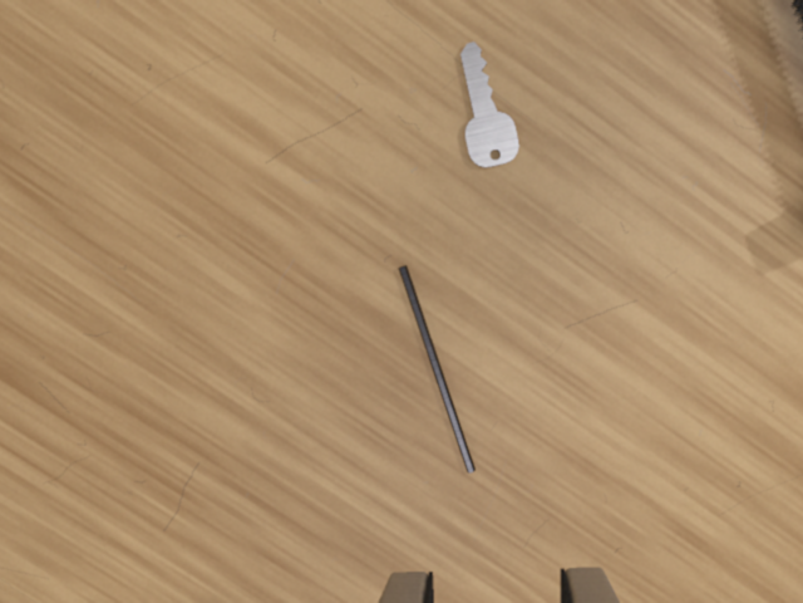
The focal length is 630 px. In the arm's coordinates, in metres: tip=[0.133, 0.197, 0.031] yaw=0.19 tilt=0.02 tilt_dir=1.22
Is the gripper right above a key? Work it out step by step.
Key: at (486, 118)
Spot straight below the gripper: (490, 418)
Offset right in the image: about 0.001 m
Offset up in the image: about 0.113 m
Image right, in the arm's axes = (cos(yaw), sin(yaw)) = (cos(0.19), sin(0.19)) = (0.982, 0.189)
Image up, in the arm's axes = (-sin(yaw), cos(yaw)) = (-0.189, 0.982)
Move = offset right * image right + offset up * image up = 0.001 * (0.982, 0.189) + 0.113 * (-0.189, 0.982) = (-0.020, 0.111) m
Goal = tip + move = (0.133, 0.197) + (-0.020, 0.111) = (0.113, 0.308) m
Distance to move = sqrt((-0.020)^2 + 0.111^2) = 0.113 m
Lined up (within 0.02 m)? 0.113 >= 0.02, so no
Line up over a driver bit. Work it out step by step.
Driver bit: at (437, 368)
Spot straight below the gripper: (490, 418)
Offset right in the image: about -0.020 m
Offset up in the image: about 0.021 m
Image right, in the arm's axes = (cos(yaw), sin(yaw)) = (cos(0.19), sin(0.19)) = (0.982, 0.189)
Image up, in the arm's axes = (-sin(yaw), cos(yaw)) = (-0.189, 0.982)
Move = offset right * image right + offset up * image up = -0.020 * (0.982, 0.189) + 0.021 * (-0.189, 0.982) = (-0.024, 0.017) m
Goal = tip + move = (0.133, 0.197) + (-0.024, 0.017) = (0.109, 0.214) m
Distance to move = sqrt((-0.024)^2 + 0.017^2) = 0.029 m
Lined up before moving (within 0.02 m)? 0.029 >= 0.02, so no
